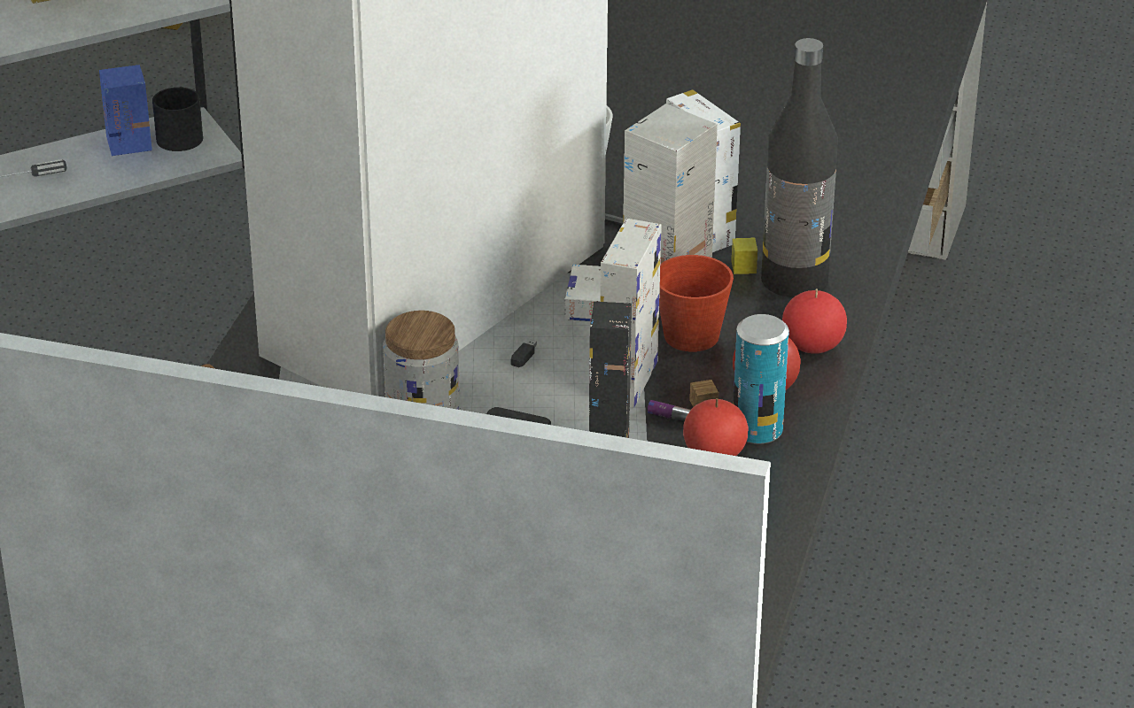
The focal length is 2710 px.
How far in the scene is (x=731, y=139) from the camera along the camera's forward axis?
3.034m

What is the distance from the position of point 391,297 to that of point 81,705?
1.740 ft

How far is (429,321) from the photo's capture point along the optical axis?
280.1 centimetres

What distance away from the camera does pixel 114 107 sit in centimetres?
461.4

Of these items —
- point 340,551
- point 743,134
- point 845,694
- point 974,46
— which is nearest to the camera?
point 340,551

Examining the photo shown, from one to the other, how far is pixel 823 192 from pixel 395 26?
569 millimetres

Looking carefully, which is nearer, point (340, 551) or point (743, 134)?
point (340, 551)

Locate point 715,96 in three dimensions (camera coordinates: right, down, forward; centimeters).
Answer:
(18.6, -32.5, 340.2)

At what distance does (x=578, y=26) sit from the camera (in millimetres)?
2906

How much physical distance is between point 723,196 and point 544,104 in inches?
10.80

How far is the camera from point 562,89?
2926 mm

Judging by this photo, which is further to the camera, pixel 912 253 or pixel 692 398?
pixel 912 253

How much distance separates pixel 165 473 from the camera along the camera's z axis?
239.2cm

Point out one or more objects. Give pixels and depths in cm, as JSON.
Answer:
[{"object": "box", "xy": [672, 179], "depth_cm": 294.4}, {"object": "battery", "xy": [667, 411], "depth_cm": 284.2}]

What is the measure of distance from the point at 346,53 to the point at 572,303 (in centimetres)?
48.7

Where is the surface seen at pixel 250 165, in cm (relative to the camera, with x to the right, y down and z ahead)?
(-32.7, -19.4, 279.3)

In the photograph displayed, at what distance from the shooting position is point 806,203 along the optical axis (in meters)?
2.963

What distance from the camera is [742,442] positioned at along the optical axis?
108.93 inches
